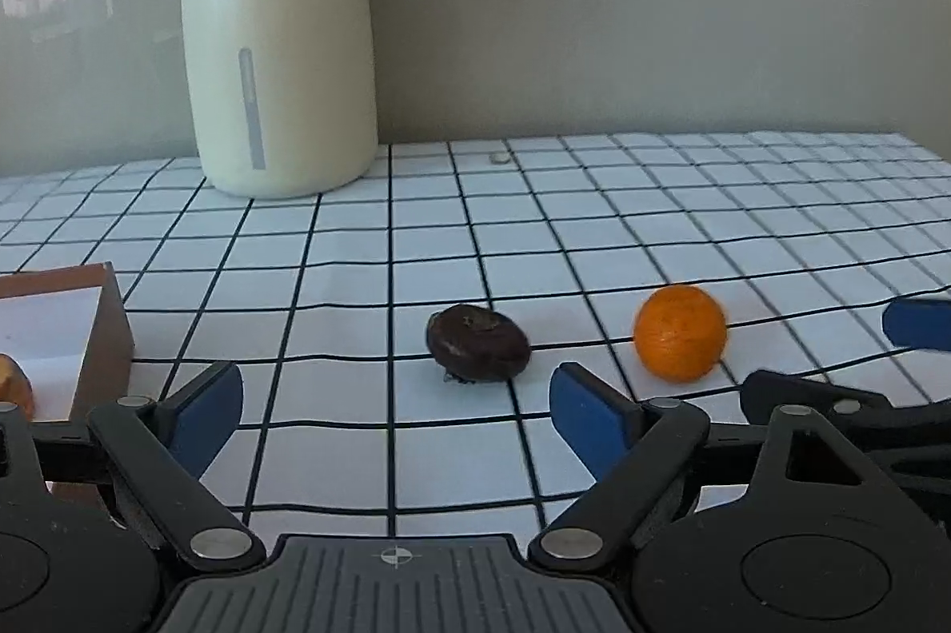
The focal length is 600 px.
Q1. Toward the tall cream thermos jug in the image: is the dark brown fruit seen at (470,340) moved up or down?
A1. up

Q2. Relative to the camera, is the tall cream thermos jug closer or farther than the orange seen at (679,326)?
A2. farther

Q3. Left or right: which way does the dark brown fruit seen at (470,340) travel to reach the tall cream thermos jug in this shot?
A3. left

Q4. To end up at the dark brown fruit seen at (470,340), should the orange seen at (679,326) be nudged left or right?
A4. left

